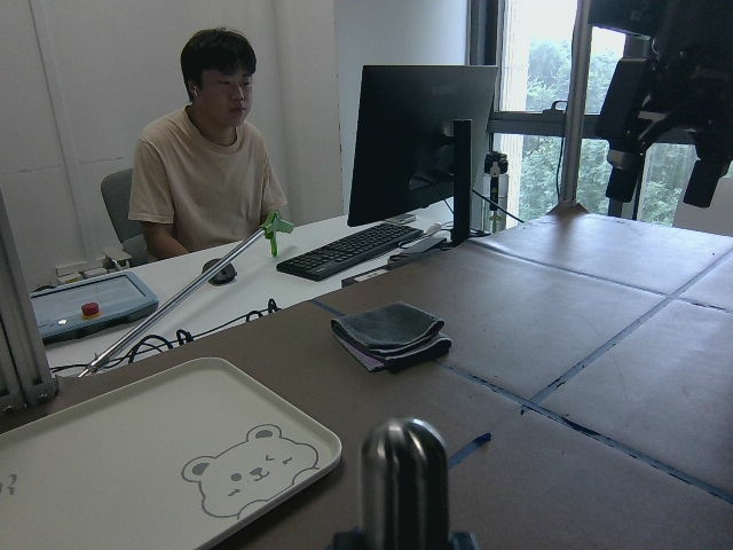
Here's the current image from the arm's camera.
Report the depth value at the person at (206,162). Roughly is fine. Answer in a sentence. By my estimate, the person at (206,162) is 154cm from the camera.
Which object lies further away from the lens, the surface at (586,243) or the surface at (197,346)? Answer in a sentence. Of the surface at (586,243) and the surface at (197,346), the camera is farther from the surface at (586,243).
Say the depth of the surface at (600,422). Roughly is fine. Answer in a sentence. By my estimate, the surface at (600,422) is 53cm from the camera.
